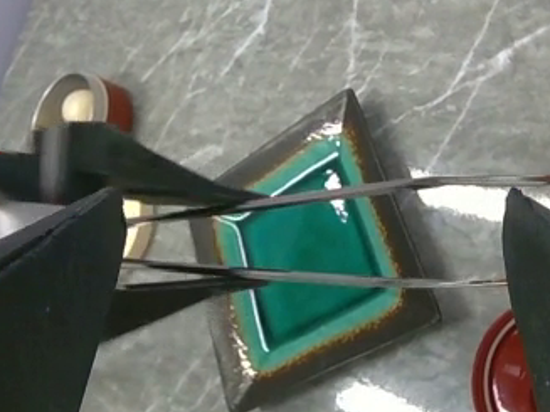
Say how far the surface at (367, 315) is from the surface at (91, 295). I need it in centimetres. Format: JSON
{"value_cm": 39.7}
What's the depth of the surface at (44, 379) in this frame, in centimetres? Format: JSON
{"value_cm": 11.7}
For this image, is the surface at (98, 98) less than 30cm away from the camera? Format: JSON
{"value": false}
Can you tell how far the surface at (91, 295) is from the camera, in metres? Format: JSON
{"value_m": 0.137}
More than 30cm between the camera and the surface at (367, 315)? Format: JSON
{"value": true}
